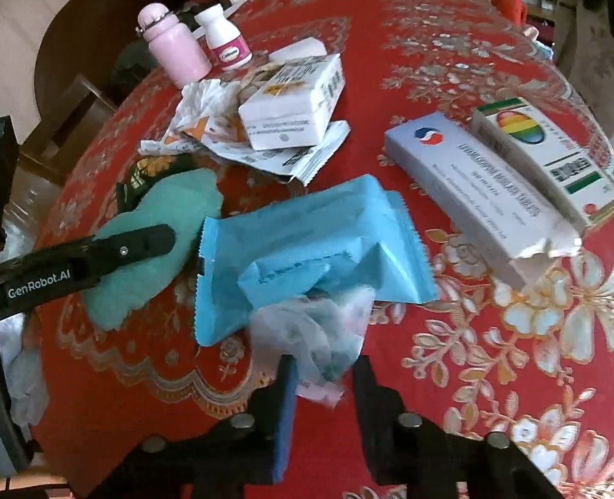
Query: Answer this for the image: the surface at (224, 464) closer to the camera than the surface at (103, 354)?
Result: yep
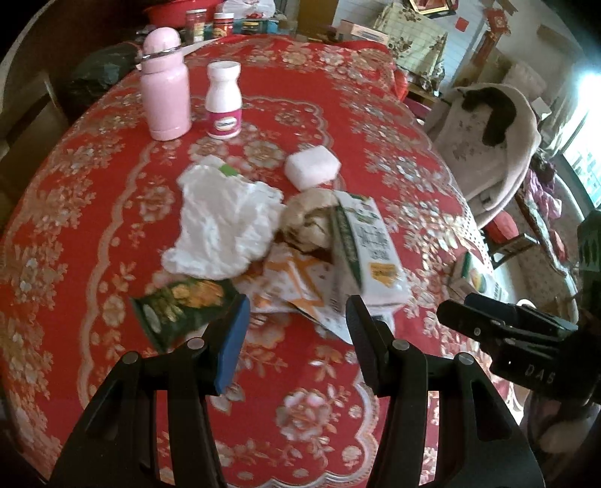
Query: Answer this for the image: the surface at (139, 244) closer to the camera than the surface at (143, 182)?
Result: yep
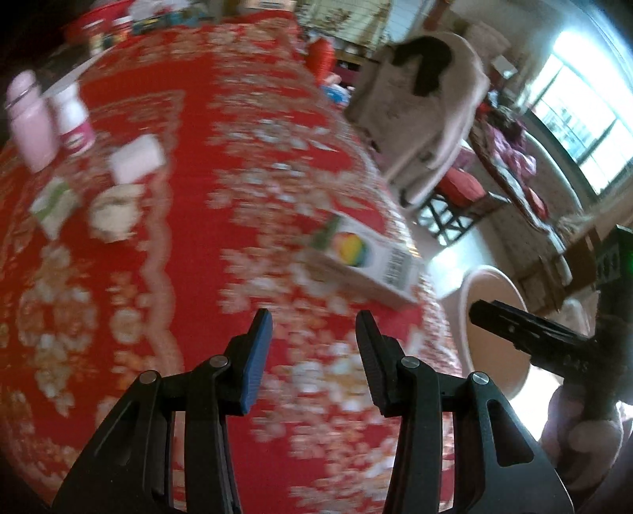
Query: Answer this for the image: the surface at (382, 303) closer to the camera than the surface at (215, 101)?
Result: yep
